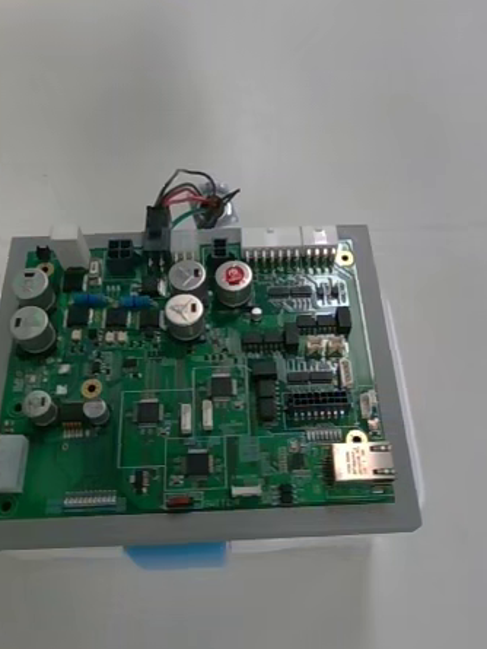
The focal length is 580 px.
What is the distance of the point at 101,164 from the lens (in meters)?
0.55

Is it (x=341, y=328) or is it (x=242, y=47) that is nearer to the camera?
(x=341, y=328)

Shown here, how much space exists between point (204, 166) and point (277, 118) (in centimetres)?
9.8

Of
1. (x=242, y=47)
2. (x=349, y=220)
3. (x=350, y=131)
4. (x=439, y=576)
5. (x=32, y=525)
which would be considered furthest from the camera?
(x=242, y=47)

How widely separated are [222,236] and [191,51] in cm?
42.5

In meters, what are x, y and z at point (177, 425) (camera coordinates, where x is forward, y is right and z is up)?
(0.253, -0.029, -0.045)

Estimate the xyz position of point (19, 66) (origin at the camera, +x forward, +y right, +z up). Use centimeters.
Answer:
(63.1, -24.2, 27.9)

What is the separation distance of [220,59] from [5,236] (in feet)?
1.01

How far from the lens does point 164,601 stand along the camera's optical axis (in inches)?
13.69

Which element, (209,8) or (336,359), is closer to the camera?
(336,359)

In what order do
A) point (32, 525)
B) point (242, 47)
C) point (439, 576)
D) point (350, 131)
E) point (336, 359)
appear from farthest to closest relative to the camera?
point (242, 47) > point (350, 131) > point (439, 576) > point (336, 359) > point (32, 525)

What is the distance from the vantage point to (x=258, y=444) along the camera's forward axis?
248mm

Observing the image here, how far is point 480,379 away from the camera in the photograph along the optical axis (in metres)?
0.43

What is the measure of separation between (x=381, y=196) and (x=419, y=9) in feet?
1.02

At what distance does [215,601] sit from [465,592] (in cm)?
15.7

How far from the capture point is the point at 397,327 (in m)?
0.45

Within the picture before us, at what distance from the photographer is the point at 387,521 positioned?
0.23 metres

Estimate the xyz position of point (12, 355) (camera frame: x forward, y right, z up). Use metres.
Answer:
(0.273, -0.110, -0.015)

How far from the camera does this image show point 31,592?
13.81 inches

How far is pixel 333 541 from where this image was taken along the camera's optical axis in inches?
14.41

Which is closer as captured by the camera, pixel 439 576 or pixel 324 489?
pixel 324 489

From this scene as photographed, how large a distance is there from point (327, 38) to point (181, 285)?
0.50 m

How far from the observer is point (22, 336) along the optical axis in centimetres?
26.1
